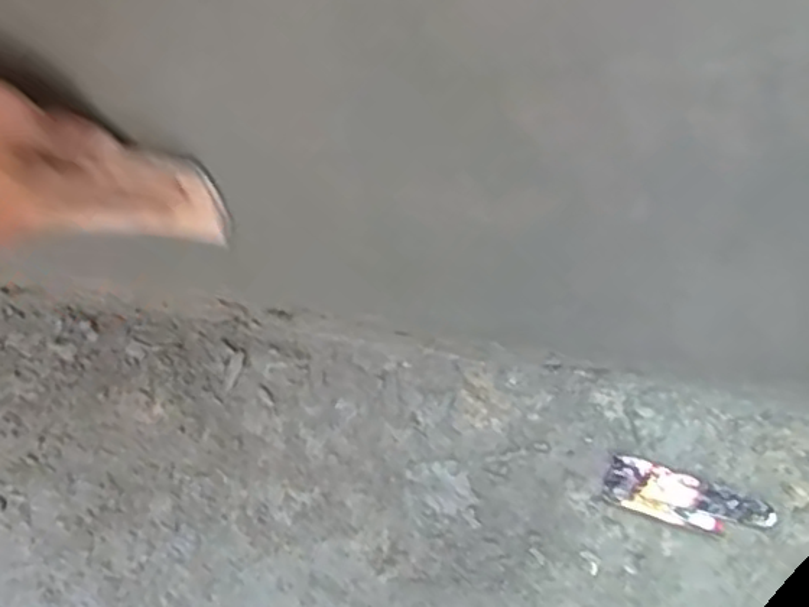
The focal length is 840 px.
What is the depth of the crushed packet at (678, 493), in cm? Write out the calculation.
Edges: (605, 472), (771, 527)
Real span ≈ 11.8 cm
Span in the image = √((771 - 605)² + (527 - 472)²) = 175 px
Depth = focal length × real span / span in the image = 840 × 11.8 / 175 = 56.6 cm
